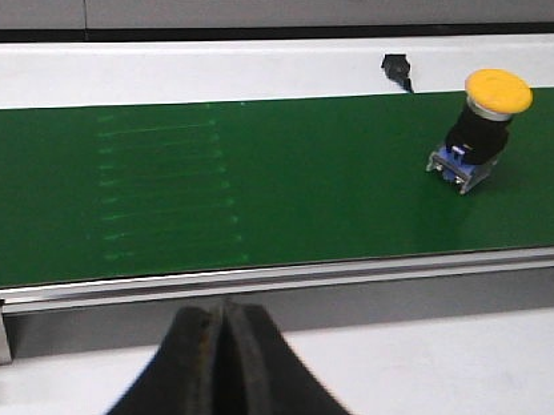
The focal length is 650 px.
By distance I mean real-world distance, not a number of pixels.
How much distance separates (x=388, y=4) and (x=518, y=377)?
382 millimetres

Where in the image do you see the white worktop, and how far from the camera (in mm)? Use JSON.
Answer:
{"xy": [486, 390], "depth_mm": 418}

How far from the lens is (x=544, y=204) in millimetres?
433

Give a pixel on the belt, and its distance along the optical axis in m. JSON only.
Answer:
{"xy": [128, 189], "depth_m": 0.395}

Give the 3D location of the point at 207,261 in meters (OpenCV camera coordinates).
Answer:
(-0.040, 0.031, 0.367)

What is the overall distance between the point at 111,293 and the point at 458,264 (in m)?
0.205

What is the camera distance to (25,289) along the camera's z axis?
1.116 feet

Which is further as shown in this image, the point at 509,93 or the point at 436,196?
the point at 436,196

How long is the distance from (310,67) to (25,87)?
261mm

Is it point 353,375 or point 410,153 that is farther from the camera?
point 410,153

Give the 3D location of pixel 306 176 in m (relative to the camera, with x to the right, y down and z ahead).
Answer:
(0.019, -0.020, 0.423)

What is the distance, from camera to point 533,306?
46.8 cm

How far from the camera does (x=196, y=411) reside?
0.081 meters

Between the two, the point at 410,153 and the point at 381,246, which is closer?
the point at 381,246

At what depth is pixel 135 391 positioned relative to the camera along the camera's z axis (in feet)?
0.283

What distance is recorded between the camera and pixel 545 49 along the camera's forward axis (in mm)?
693

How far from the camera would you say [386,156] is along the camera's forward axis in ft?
1.459

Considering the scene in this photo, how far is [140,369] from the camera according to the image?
0.395m

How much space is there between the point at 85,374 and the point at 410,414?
195 millimetres
